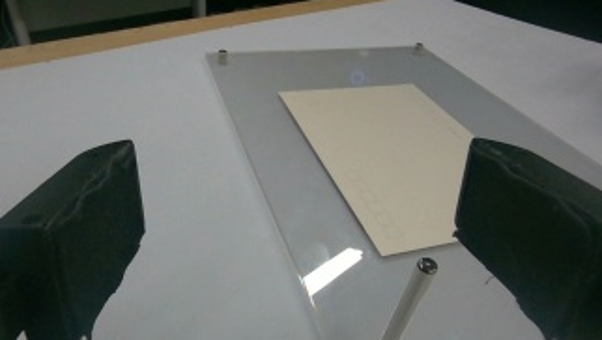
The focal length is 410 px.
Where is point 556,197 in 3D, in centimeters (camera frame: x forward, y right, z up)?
(7.6, 4.6, -0.5)

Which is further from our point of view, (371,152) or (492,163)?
(371,152)

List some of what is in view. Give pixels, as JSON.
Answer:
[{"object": "thin metal pin", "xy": [404, 322]}]

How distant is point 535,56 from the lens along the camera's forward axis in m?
0.529

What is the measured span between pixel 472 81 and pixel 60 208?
17.22 inches

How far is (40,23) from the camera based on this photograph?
146.9 centimetres

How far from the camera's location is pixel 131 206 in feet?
0.284

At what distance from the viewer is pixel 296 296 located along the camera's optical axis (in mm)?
188

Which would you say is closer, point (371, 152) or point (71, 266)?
point (71, 266)

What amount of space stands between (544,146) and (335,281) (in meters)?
0.238

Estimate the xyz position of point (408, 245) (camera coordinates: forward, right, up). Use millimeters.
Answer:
(224, 58, -41)

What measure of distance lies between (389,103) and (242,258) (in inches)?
8.67

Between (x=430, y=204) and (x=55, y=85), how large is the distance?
0.995 ft

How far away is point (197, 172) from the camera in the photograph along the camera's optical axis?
251mm

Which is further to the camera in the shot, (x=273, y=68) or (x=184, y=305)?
(x=273, y=68)

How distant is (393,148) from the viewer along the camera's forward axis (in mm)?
303

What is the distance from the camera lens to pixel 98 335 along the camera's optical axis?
15.8 centimetres

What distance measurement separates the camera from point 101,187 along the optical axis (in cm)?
7.5
